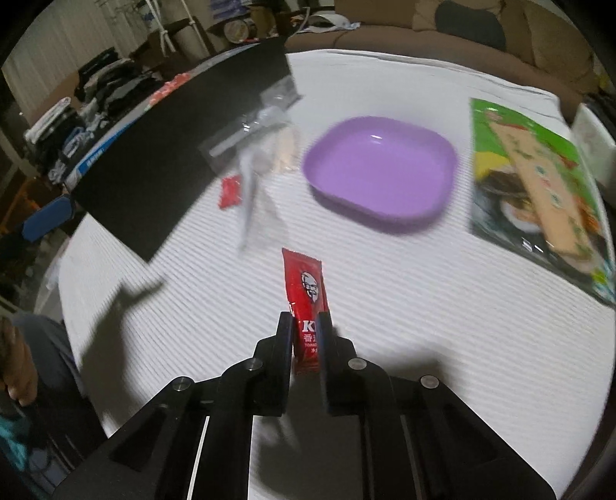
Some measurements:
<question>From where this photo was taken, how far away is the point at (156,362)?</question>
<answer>Roughly 159 millimeters.</answer>
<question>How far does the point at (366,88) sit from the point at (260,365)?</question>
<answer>Roughly 403 millimeters.</answer>
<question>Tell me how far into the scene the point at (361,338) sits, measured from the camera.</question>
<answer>Roughly 139 millimeters.</answer>
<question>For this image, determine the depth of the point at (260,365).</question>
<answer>Roughly 79 millimeters.</answer>
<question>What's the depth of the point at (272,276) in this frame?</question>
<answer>Roughly 176 millimeters.</answer>
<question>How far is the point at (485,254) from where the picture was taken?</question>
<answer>Roughly 141 millimeters.</answer>
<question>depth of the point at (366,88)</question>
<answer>Roughly 305 millimeters.</answer>
